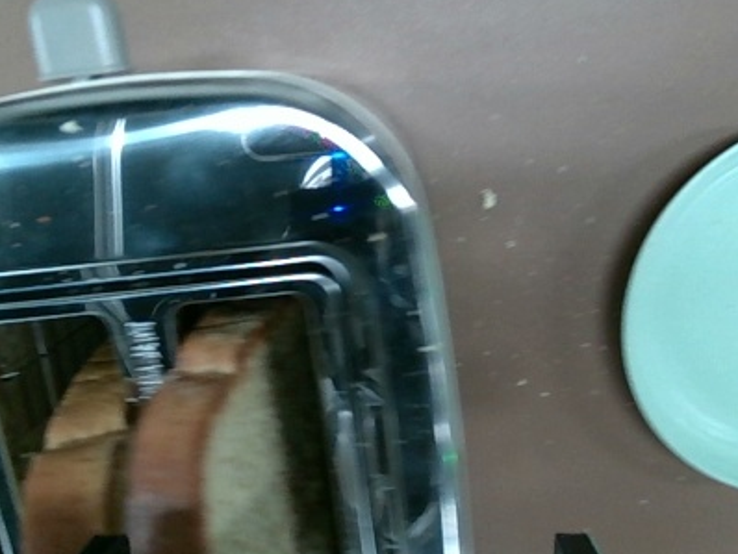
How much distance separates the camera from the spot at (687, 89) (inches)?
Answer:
about 13.5 inches
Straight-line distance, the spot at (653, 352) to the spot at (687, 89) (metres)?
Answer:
about 0.131 metres
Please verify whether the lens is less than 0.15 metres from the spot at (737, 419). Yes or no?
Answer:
no
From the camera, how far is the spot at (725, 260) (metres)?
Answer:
about 0.354 metres
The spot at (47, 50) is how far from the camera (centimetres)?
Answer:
about 22.0 centimetres
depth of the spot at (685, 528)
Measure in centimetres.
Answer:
about 40.2 centimetres
